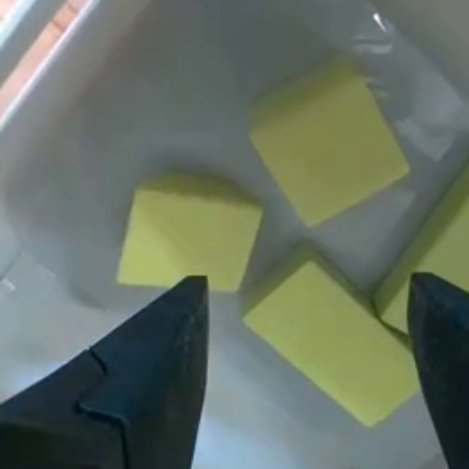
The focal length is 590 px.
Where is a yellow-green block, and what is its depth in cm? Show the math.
Position in the image: (323, 136)
Opposite edges: (293, 81), (356, 204)
Size in the image = √((356 − 293)² + (204 − 81)²) = 138 px
True size ≈ 3.8 cm
Depth = focal length × true size / size in the image = 590 × 3.8 / 138 = 16.2 cm
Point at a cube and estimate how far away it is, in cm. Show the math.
Position in the image: (196, 215)
Opposite edges: (130, 225), (252, 242)
Size in the image = √((252 − 130)² + (242 − 225)²) = 123 px
True size ≈ 3.5 cm
Depth = focal length × true size / size in the image = 590 × 3.5 / 123 = 16.8 cm
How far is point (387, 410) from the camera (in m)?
0.198
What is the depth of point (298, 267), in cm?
18.0
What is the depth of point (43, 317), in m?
0.189
